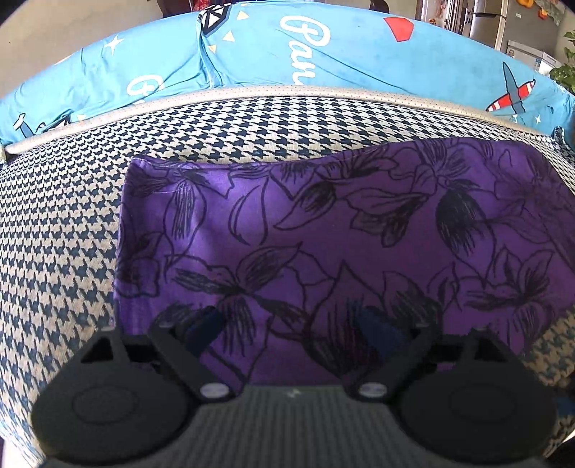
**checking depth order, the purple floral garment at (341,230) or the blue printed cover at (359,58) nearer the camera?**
the purple floral garment

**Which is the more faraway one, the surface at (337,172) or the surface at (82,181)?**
the surface at (82,181)

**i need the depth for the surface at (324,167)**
22.3 cm

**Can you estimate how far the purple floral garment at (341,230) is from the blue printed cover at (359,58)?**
35.5 cm

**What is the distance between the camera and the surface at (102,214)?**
22.2 cm

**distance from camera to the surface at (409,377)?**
6.3 cm

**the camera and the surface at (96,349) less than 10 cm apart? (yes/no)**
yes

